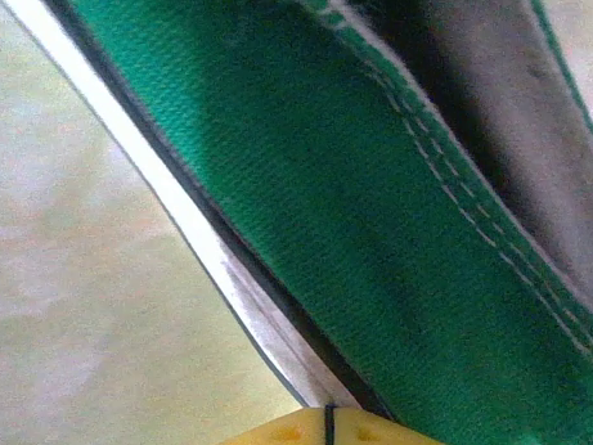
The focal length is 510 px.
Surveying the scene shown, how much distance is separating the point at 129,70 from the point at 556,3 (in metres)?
0.110

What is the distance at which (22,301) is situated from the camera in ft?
0.301

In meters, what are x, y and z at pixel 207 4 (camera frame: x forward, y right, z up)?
(0.088, -0.015, 0.037)

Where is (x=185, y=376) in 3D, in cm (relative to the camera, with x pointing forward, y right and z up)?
(10.0, -2.2, -3.0)

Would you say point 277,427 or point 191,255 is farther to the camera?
point 191,255

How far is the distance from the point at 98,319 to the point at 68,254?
1.3 centimetres

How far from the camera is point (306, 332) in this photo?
0.313ft

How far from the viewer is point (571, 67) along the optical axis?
0.434 ft

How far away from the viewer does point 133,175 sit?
0.323ft

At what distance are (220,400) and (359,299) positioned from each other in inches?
1.42

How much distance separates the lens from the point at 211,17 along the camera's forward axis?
8.9 centimetres

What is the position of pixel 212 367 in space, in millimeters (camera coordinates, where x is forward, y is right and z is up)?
(101, -17, -29)

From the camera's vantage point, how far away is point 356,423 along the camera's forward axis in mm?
80

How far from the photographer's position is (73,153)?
0.313 ft

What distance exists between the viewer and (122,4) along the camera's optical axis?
0.291ft

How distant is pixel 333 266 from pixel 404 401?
0.096 feet

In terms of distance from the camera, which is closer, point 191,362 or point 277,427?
point 277,427

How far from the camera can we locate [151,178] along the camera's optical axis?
9.8 cm

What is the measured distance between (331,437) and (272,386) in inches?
1.22
